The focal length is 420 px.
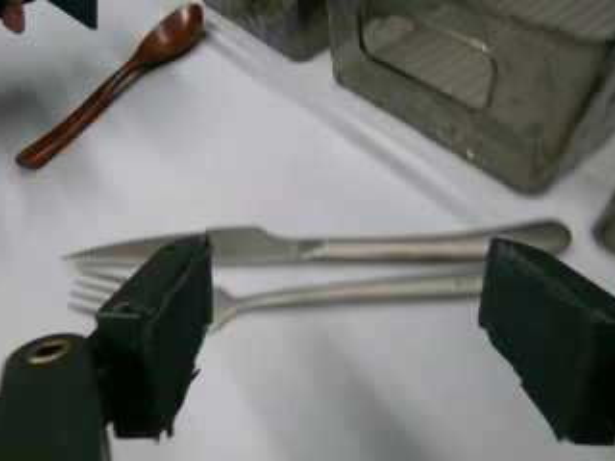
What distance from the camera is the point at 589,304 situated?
7.0 cm

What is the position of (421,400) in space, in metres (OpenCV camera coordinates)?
(0.041, 0.061, 0.149)

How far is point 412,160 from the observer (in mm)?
220

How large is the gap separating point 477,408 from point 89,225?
0.671ft

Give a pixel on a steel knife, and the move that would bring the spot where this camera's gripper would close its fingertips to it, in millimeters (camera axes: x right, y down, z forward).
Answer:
(283,246), offset (-19, 1, 81)

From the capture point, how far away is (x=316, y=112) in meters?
0.256

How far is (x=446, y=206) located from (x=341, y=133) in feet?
0.253

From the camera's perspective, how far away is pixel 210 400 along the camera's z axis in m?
0.159

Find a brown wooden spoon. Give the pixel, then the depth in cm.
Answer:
[104,91], 28.9 cm

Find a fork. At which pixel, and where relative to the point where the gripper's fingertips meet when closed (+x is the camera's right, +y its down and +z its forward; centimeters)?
(331, 292), offset (0.2, 2.0, 6.6)

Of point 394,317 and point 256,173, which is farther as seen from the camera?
point 256,173

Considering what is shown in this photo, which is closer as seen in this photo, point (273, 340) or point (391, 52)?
point (273, 340)

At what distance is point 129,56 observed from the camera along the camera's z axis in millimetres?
331

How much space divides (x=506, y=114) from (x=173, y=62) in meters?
0.246

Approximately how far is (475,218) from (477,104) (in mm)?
51

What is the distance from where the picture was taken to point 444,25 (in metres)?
0.175

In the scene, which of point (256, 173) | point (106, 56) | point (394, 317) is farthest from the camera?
point (106, 56)

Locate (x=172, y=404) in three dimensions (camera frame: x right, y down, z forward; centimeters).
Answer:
(-2.4, 3.0, 7.3)

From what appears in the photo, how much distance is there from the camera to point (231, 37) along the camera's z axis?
32.8cm

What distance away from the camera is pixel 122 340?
0.208 feet
